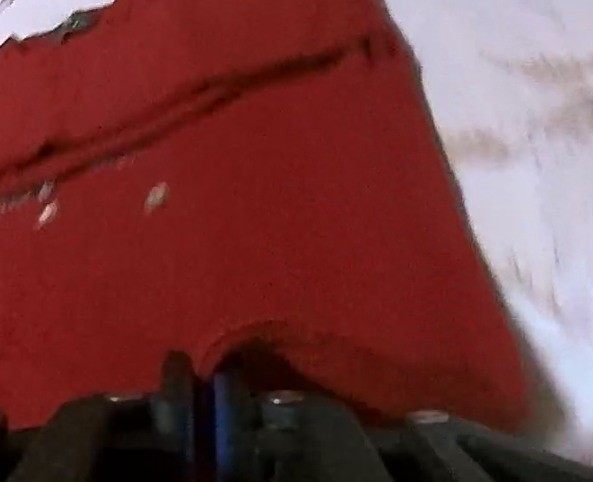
What is the range offset of the surface at (x=312, y=200) behind the surface at (x=515, y=257)? Tell me briefly.
Roughly 5 cm farther from the camera.
Check if the surface at (x=259, y=61) is closer to camera than the surface at (x=283, y=460). (Y/N)
N.
I want to know how far the surface at (x=151, y=59) is from the camera. Tell me briefly.
The depth is 38 cm.
Give an estimate of the distance between the surface at (x=259, y=61) and the surface at (x=352, y=267). Tell me briefly.
Around 14 cm.
Of the two, the surface at (x=352, y=267) and the surface at (x=270, y=147), which one is farther back? Tell me briefly.
Farther: the surface at (x=270, y=147)
Roughly how far is the surface at (x=270, y=147) from the surface at (x=515, y=257) in the actual scene? Tell me briefly.
13 cm
